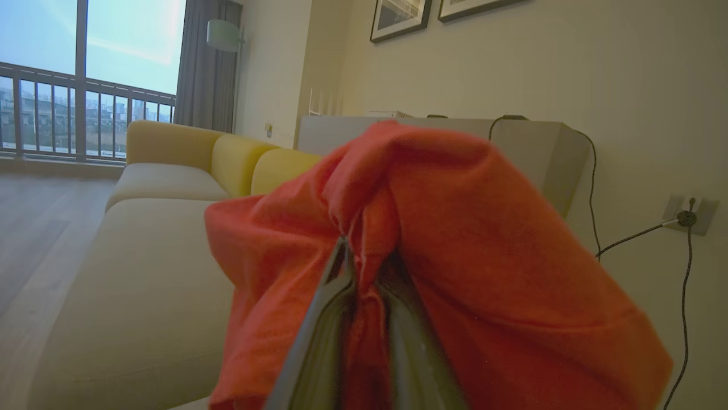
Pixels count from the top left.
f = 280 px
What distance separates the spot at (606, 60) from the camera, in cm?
Roughly 71.3 centimetres from the viewpoint.
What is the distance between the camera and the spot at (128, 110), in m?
The spot at (128, 110) sits about 2.321 metres away.
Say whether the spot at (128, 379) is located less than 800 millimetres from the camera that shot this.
yep
